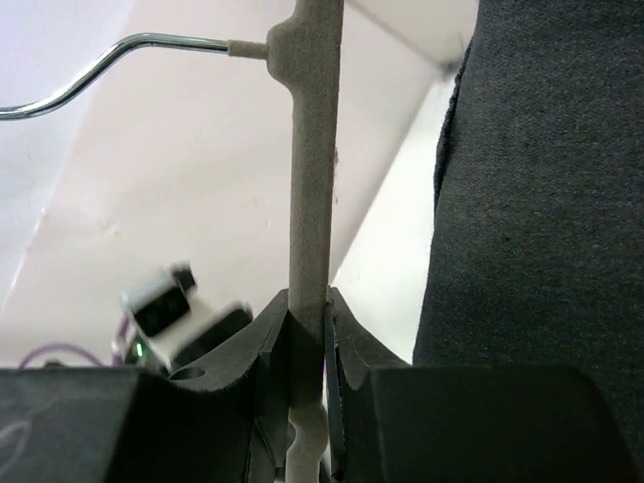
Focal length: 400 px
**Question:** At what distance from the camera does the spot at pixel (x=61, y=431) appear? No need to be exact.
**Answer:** The depth is 3 cm.

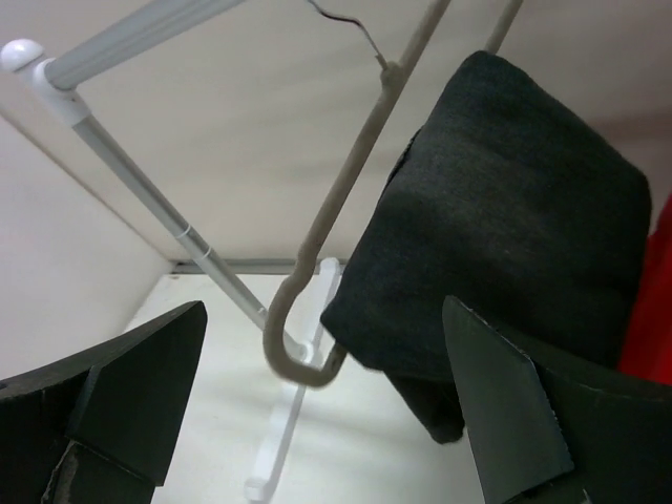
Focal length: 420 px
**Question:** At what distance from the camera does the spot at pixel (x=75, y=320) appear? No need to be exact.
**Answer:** The depth is 85 cm.

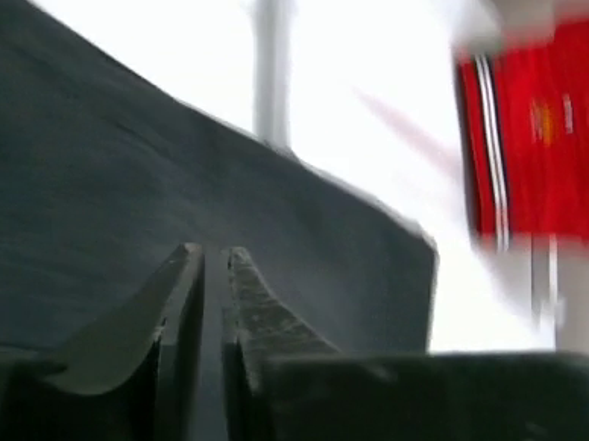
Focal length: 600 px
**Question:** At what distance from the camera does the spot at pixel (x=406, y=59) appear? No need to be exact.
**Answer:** The depth is 54 cm.

